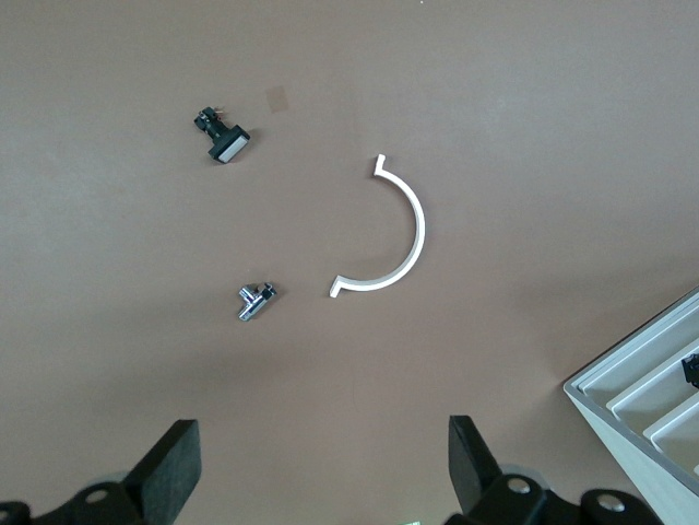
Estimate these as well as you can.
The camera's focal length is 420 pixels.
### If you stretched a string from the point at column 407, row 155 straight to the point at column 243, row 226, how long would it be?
23.5 centimeters

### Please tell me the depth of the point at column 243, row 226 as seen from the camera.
55.8 centimeters

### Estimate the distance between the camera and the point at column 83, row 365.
58.1 centimeters

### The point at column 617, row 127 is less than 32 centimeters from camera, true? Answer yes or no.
no

